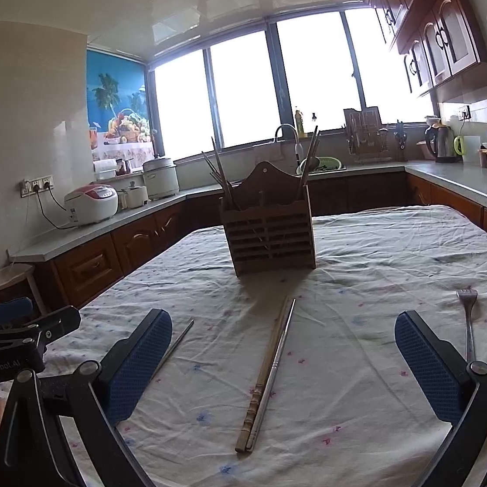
In a depth map where nearer surfaces are rendered brighter, which of the kettle at (442, 144) or the fork at (468, 321) would appear darker?
A: the fork
B: the kettle
Answer: B
Suppose the image is cut down the middle and the two halves trade places. Would the part of the white flowered cloth at (384, 283) then sit in the left-hand half?
A: no
B: yes
Answer: B
Rebuilding this photo as paper cutout layers, should the fork at (468, 321) be placed in front of the kettle at (442, 144)?
A: yes
B: no
Answer: A
